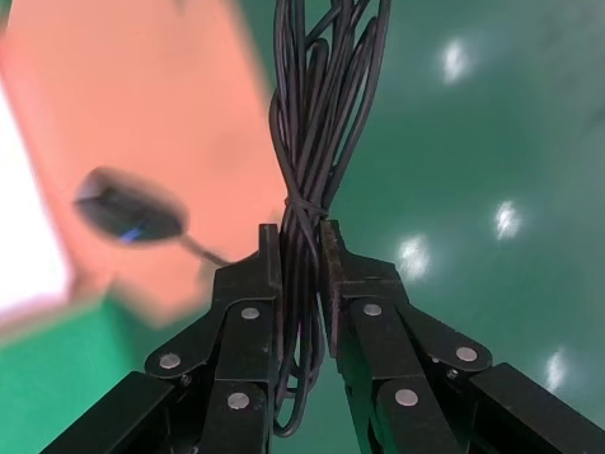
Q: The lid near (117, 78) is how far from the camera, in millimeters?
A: 449 mm
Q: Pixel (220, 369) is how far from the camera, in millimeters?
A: 94 mm
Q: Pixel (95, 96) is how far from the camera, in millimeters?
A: 434 mm
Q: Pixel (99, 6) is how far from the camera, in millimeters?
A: 450 mm
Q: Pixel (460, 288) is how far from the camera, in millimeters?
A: 761 mm
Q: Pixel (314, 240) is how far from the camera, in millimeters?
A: 144 mm
